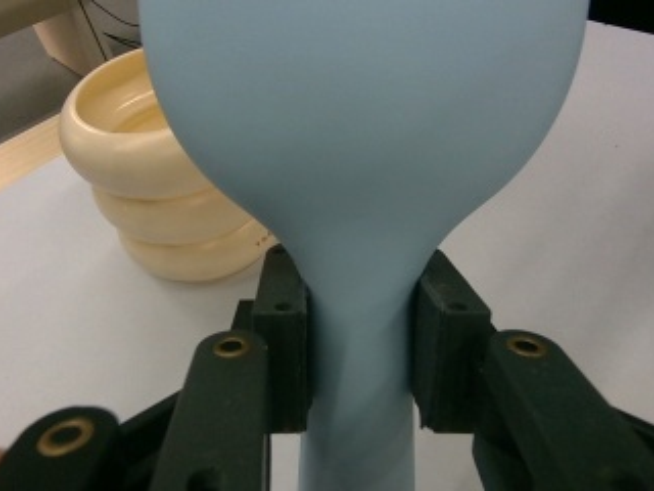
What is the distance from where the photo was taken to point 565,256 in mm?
256

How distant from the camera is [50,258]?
27.5 centimetres

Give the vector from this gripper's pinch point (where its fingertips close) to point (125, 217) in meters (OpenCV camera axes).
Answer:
(-0.105, -0.021, 0.101)

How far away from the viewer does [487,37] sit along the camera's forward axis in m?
0.055

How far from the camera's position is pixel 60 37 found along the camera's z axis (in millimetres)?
1529

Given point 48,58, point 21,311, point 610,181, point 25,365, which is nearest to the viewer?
point 25,365

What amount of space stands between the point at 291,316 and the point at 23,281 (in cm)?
26.4

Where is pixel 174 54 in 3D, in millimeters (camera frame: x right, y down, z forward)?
(-22, -28, 64)

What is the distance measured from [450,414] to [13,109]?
6.198 feet

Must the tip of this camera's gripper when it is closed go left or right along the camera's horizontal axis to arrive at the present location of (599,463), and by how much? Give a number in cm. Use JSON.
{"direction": "right", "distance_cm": 2.1}

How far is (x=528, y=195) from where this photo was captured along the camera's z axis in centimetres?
28.6

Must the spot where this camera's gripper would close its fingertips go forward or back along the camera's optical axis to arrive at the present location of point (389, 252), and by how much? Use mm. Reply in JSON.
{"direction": "back", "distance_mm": 38}

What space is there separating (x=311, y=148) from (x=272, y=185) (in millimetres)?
10

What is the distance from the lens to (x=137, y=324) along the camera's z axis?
0.243 meters

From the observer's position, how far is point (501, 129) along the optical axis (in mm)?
62

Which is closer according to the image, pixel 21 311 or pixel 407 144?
pixel 407 144

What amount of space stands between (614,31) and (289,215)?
45.4 centimetres

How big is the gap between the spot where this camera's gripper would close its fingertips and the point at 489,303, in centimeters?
15.1

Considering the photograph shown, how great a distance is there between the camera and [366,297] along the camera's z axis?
8.0 cm

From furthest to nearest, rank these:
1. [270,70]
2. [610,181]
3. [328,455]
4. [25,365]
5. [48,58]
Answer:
[48,58], [610,181], [25,365], [328,455], [270,70]

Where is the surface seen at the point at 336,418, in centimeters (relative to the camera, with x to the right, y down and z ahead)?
(0.2, 3.3, 8.5)

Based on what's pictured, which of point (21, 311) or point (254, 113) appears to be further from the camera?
point (21, 311)

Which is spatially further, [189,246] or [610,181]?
[610,181]

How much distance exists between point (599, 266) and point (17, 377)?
1.054 ft

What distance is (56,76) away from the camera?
5.341 feet

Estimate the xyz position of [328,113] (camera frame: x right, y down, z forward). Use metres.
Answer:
(0.000, -0.018, 0.060)

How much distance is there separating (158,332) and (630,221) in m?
0.282
